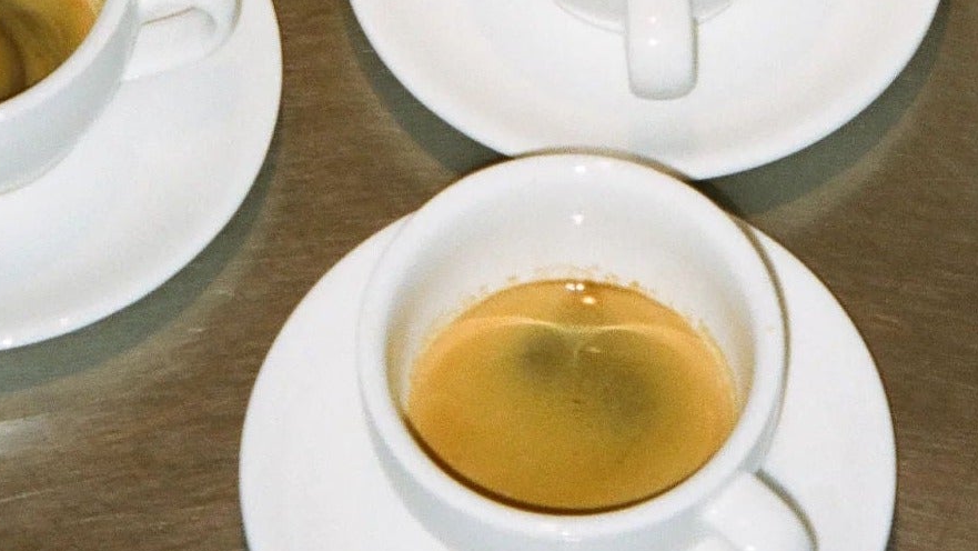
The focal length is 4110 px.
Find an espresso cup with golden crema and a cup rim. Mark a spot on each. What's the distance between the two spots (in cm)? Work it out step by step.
Espresso cup with golden crema: at (582, 380), depth ≈ 70.8 cm
Cup rim: at (572, 521), depth ≈ 66.7 cm
Offset in the image plane ≈ 1.7 cm
Depth offset = 70.8 − 66.7 = 4.1 cm
Distance = √(offset in the image plane² + depth offset²) = √(1.7² + 4.1²) = 4.4 cm
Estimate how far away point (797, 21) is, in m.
0.76
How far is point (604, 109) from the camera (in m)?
0.75
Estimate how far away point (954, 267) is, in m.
0.76
